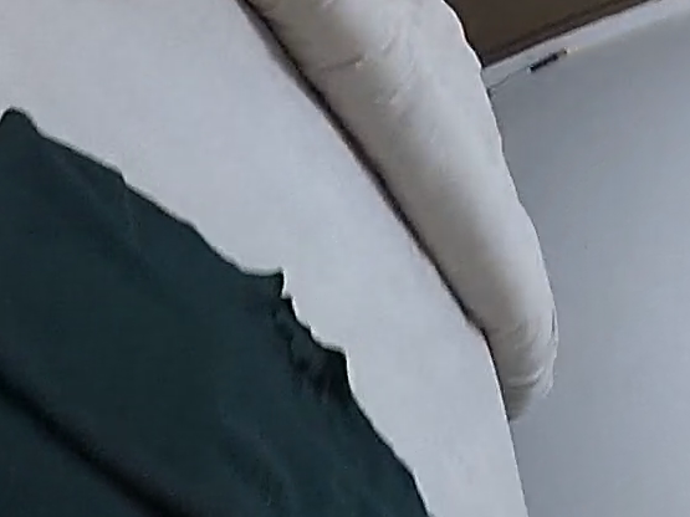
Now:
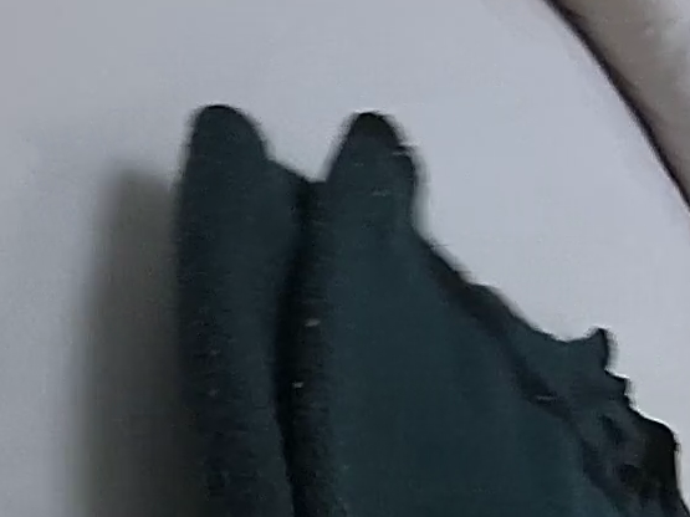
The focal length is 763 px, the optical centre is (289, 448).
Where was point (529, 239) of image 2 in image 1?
[236, 218]
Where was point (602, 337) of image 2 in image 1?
[282, 275]
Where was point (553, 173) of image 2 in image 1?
[268, 187]
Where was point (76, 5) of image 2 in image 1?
out of view
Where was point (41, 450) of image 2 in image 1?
out of view
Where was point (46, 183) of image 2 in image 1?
out of view
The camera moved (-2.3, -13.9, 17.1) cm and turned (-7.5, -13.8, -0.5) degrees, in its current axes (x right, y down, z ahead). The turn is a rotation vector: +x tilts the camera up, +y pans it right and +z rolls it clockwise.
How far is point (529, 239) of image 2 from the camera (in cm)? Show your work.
In image 1: (236, 218)
Lens distortion: too large to triangulate
Depth by eye: about 33.7 cm
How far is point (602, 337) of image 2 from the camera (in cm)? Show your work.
In image 1: (282, 275)
Lens distortion: too large to triangulate
Depth by eye: about 32.6 cm
